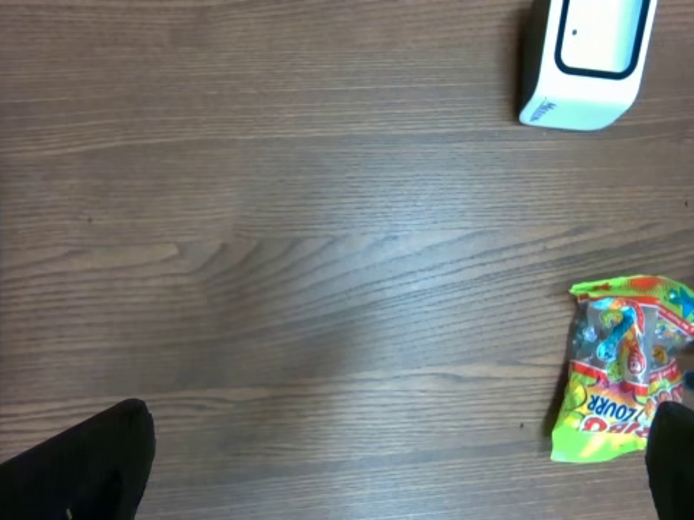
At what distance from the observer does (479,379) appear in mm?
412

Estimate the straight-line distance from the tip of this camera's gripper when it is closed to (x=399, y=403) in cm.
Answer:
33.0

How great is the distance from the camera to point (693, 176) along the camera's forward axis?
429 millimetres

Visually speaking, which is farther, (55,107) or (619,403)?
(55,107)

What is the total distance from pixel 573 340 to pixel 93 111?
1.539 feet

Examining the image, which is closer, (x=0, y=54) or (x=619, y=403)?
(x=619, y=403)

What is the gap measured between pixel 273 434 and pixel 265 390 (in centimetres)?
3.7

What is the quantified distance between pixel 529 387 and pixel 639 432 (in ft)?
0.34

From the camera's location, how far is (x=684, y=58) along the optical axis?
1.431 ft

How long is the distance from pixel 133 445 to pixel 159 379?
1.126ft

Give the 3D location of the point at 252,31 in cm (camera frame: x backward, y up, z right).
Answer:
(-42.8, 20.4, -8.3)

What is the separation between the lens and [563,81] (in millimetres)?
366

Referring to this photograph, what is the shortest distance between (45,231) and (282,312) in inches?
8.10

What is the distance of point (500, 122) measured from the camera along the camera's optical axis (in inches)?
16.84

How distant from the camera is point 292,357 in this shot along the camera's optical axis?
0.41m

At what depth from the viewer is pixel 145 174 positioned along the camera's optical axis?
41.8 cm

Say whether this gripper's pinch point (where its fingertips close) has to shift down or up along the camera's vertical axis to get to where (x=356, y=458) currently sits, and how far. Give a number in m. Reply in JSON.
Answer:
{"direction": "down", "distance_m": 0.138}

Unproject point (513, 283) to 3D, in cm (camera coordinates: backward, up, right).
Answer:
(-41.8, -2.2, 15.4)

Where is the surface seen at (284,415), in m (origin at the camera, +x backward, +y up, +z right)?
(-0.407, -0.133, -0.052)

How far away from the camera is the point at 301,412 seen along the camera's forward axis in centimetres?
40.7

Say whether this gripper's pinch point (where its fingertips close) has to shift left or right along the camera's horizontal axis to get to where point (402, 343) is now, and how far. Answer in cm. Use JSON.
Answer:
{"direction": "right", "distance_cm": 4.1}

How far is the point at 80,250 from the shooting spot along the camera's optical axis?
0.41 metres

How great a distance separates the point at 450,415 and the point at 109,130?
0.38 m

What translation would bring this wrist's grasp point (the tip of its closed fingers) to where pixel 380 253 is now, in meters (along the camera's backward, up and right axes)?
(-0.323, 0.040, 0.022)
